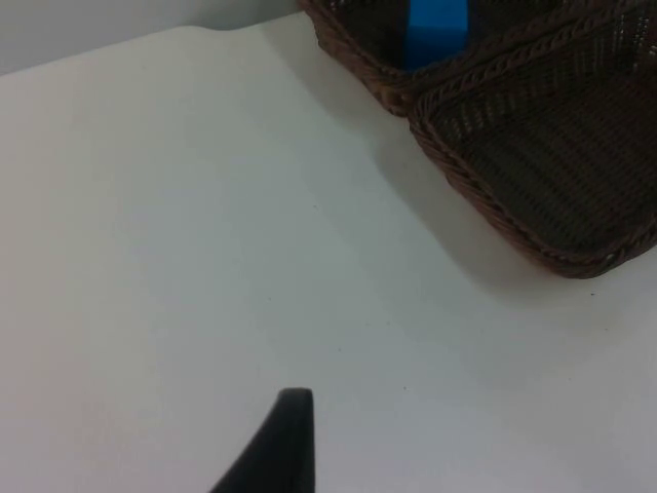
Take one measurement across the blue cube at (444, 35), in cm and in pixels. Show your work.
Real span ≈ 5.0 cm
Edge pixels: (407, 35), (467, 35)
Apparent span = 467 − 407 = 60 px
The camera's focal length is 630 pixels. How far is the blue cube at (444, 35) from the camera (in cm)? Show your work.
Depth = focal length × real span / apparent span = 630 × 5.0 / 60 = 52.5 cm
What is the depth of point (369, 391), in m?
0.427
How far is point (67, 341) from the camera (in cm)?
44.9
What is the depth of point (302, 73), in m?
0.596
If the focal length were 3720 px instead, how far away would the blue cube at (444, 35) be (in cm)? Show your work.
Depth = focal length × real span / apparent span = 3720 × 5.0 / 60 = 310.0 cm
